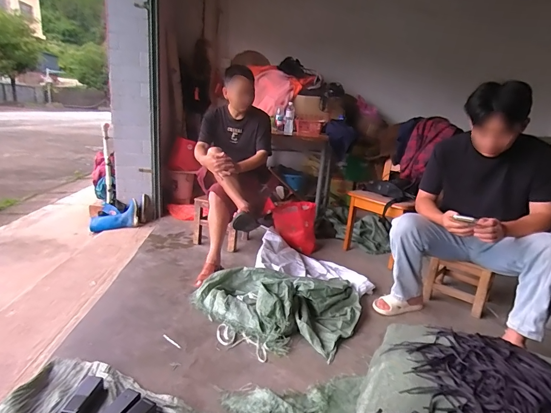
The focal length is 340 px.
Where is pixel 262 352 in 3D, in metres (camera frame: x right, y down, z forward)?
(-0.049, 0.574, 1.322)

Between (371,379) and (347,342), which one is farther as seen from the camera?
(347,342)

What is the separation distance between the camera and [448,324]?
1.646 m

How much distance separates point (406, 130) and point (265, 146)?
105.4cm

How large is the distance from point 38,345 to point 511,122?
1.987 m

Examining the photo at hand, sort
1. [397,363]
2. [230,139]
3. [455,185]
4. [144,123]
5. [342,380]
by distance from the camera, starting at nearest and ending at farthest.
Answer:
[397,363] → [342,380] → [455,185] → [230,139] → [144,123]

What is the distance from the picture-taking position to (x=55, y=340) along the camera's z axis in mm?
1305

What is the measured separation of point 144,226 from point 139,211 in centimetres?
13.3

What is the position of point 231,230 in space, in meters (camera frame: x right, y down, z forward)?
(-0.293, 0.161, 2.215)

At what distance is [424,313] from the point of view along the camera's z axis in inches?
67.64

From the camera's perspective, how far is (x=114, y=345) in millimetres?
1311

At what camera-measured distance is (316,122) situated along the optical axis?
288.6cm

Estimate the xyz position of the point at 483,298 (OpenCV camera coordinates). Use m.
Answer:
(1.056, 0.467, 1.712)

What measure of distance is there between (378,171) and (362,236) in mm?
544

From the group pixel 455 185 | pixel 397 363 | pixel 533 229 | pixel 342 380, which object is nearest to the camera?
pixel 397 363

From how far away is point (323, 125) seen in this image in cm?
281.2

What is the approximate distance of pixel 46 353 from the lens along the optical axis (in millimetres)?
1235

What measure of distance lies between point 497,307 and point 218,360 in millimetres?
1583

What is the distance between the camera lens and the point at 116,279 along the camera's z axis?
1815mm

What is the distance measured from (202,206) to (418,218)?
1.384 metres

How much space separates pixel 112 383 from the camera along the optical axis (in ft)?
3.562

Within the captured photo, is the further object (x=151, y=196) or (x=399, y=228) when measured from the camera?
(x=151, y=196)

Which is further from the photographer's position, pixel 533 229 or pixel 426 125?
pixel 426 125
